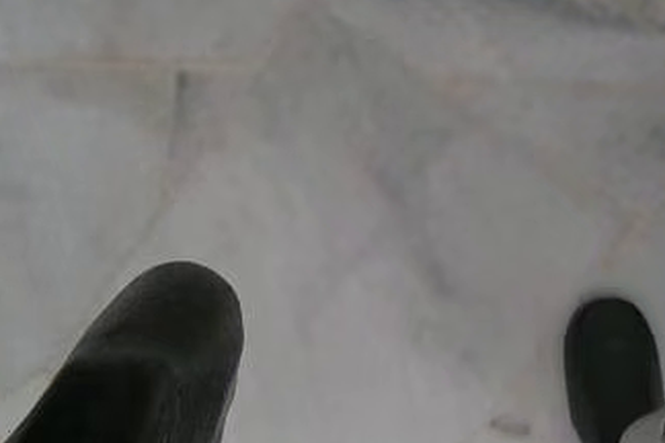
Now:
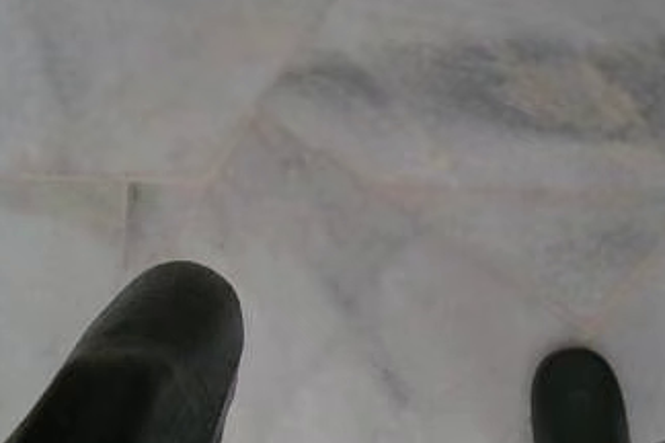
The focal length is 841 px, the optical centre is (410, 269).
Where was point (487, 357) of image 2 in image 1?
[534, 251]
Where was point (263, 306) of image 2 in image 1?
[310, 196]
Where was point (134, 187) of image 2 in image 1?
[181, 76]
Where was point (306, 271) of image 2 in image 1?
[353, 162]
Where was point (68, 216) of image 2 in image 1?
[115, 104]
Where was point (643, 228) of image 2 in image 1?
out of view
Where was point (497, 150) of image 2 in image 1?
[550, 42]
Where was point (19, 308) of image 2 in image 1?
[63, 196]
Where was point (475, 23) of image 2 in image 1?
out of view
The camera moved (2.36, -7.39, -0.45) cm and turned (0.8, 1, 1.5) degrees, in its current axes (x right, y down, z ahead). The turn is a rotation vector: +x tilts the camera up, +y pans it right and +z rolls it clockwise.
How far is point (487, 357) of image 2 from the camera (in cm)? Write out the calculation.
In image 1: (534, 251)
Lens distortion: small
Corrected for the turn = (534, 251) rotated by (-0.8, -1, -1.5) degrees = (519, 260)
Disparity in y = 260 - 357 = -97 px
Pixels from centre = 260 - 269 = -9 px
Depth = (focal length * move down - pixels from centre * move ahead) / disparity = (841 * (-7.39) - (-9) * (-0.45)) / (-97) = (-6214.99 - 4.05) / (-97) = -6219.04 / (-97) = 64.1 cm
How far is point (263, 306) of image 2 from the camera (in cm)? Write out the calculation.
In image 1: (310, 196)
Lens distortion: small
Corrected for the turn = (310, 196) rotated by (-0.8, -1, -1.5) degrees = (293, 211)
Disparity in y = 211 - 306 = -95 px
Pixels from centre = 211 - 269 = -58 px
Depth = (focal length * move down - pixels from centre * move ahead) / disparity = (841 * (-7.39) - (-58) * (-0.45)) / (-95) = (-6214.99 - 26.1) / (-95) = -6241.09 / (-95) = 65.7 cm
